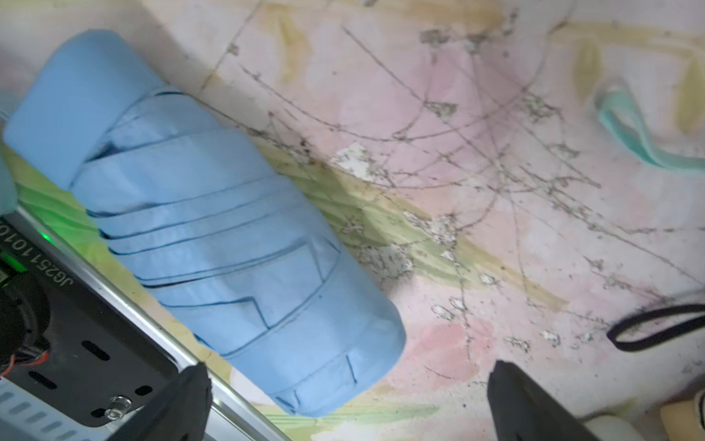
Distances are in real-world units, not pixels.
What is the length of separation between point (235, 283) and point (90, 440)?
0.622 ft

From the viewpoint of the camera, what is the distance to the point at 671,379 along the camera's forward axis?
0.731 feet

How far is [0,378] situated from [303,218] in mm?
191

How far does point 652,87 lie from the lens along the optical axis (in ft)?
0.414

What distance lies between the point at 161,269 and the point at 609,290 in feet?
0.736

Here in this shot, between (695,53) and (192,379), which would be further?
(695,53)

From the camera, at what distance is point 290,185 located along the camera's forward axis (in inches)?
4.86

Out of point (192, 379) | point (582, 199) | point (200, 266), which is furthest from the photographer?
point (582, 199)

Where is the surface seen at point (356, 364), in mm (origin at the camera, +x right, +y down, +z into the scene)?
(1, 57, 137)

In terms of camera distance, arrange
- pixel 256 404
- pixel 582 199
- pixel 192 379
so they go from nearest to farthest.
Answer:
pixel 192 379
pixel 582 199
pixel 256 404

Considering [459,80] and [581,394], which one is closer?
[459,80]

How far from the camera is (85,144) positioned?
0.325 feet

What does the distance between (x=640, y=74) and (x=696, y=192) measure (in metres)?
0.071

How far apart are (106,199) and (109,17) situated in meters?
0.060

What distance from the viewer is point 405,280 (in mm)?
168

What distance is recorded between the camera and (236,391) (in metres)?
0.204

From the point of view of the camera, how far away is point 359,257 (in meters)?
0.160

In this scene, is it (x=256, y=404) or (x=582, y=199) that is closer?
(x=582, y=199)

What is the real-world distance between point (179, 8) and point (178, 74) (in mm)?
21

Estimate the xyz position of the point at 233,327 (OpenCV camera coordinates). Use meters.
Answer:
(-0.047, 0.039, 0.126)

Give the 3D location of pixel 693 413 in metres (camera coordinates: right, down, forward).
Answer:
(0.223, 0.118, 0.213)

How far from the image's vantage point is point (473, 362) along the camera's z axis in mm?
203

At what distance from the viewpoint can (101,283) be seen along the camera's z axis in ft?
0.522
